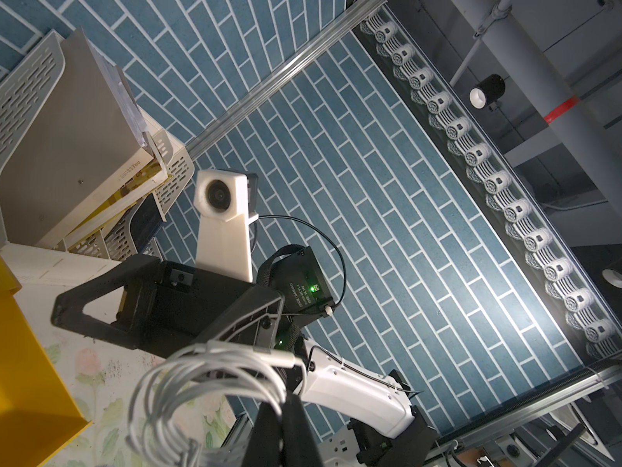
Q1. Let me know the depth of the surface at x=472, y=195. [mm] Number only.
A1. 717

Q2. Give me the direct distance from the surface at x=385, y=343 to the surface at x=88, y=265. [mm] Number only.
A2. 704

Q3. Given 300 mm, is the surface at x=552, y=388 nearer the camera than that?
A3. No.

